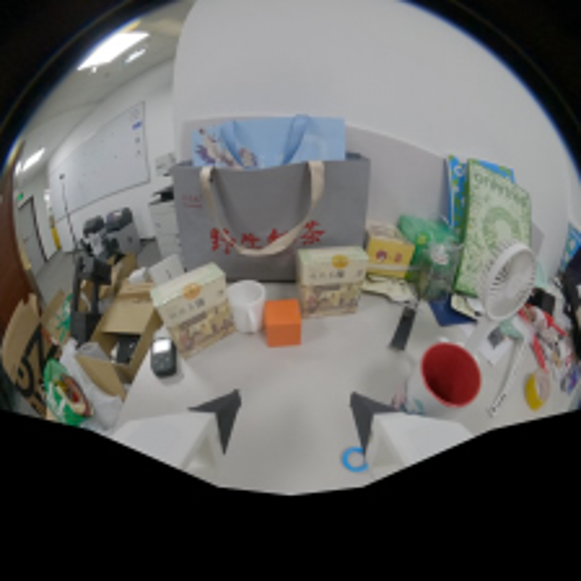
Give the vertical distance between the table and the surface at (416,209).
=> 141 mm
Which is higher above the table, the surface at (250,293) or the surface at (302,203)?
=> the surface at (302,203)
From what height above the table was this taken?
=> 261 mm
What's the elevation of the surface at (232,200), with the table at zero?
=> 189 mm
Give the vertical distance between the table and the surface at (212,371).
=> 0 mm
